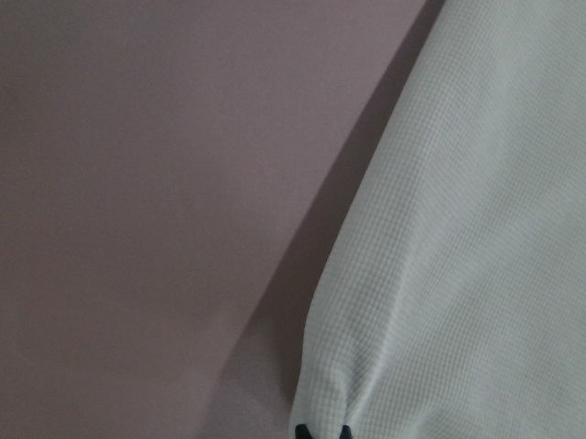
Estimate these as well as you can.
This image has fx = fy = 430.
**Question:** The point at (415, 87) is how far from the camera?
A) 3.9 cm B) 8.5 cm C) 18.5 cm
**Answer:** C) 18.5 cm

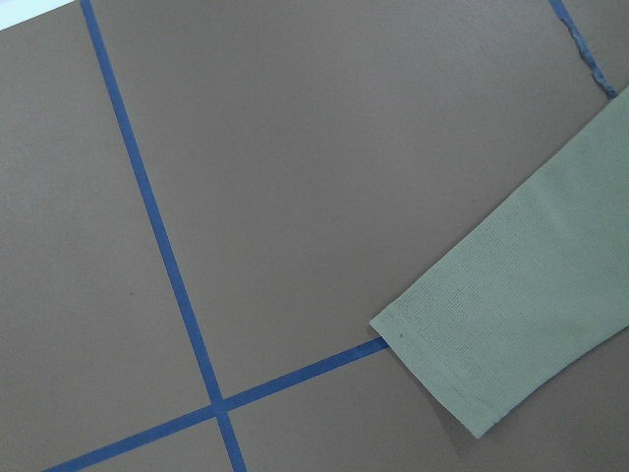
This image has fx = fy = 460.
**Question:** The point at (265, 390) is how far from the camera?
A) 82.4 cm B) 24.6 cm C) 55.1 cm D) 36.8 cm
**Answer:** D) 36.8 cm

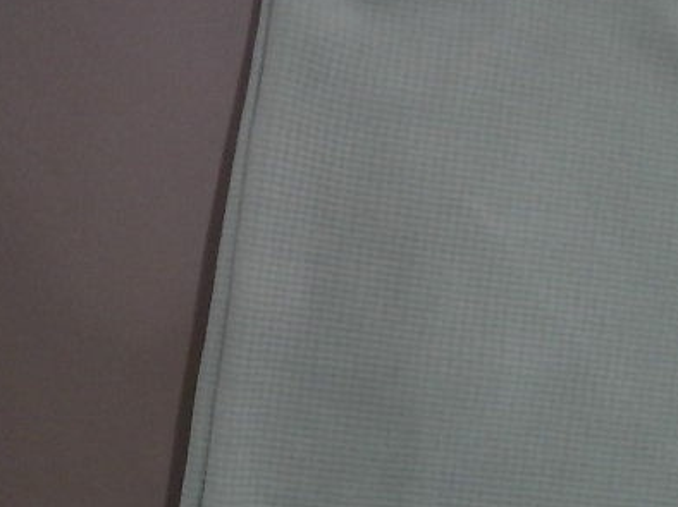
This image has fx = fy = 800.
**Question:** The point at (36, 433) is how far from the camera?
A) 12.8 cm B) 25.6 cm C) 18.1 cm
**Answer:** C) 18.1 cm

